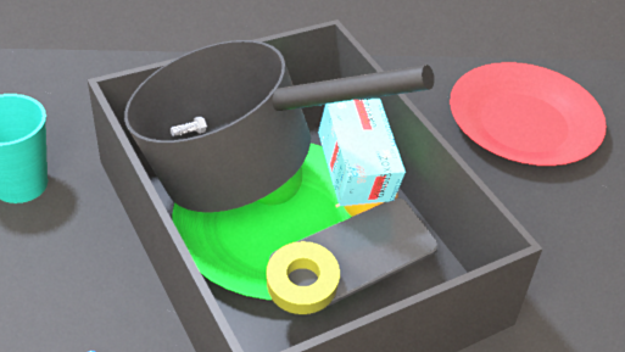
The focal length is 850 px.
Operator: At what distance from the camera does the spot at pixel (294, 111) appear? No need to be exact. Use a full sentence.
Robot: From the viewpoint of this photo, the spot at pixel (294, 111) is 87 centimeters away.
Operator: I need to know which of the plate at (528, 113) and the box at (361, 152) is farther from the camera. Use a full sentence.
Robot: Of the plate at (528, 113) and the box at (361, 152), the one with the larger depth is the plate.
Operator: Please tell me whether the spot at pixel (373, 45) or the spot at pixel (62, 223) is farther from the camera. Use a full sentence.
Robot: Out of the spot at pixel (373, 45) and the spot at pixel (62, 223), the one further from the camera is the spot at pixel (373, 45).
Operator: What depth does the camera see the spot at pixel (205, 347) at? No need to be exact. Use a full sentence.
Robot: The spot at pixel (205, 347) has a depth from the camera of 78 centimeters.
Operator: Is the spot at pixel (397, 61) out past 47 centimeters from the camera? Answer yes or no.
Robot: Yes
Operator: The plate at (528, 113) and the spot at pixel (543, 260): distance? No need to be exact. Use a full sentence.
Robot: A string stretched from the plate at (528, 113) to the spot at pixel (543, 260) would measure 25 centimeters.
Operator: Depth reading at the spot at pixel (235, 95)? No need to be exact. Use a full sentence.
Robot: From where the picture was taken, the spot at pixel (235, 95) is about 97 centimeters away.
